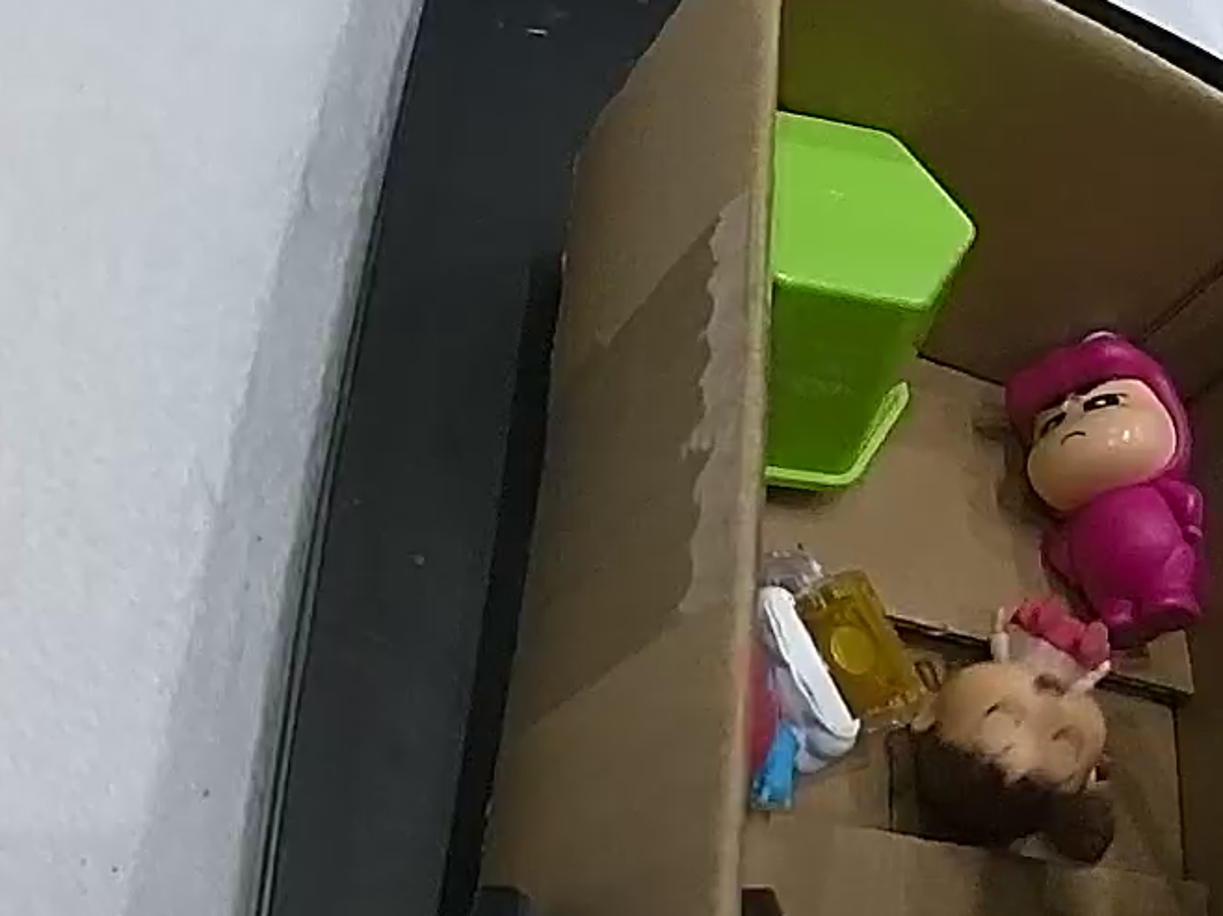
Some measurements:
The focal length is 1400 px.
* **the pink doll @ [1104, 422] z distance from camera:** 256 millimetres
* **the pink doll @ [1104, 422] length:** 61 millimetres
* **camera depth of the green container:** 217 millimetres
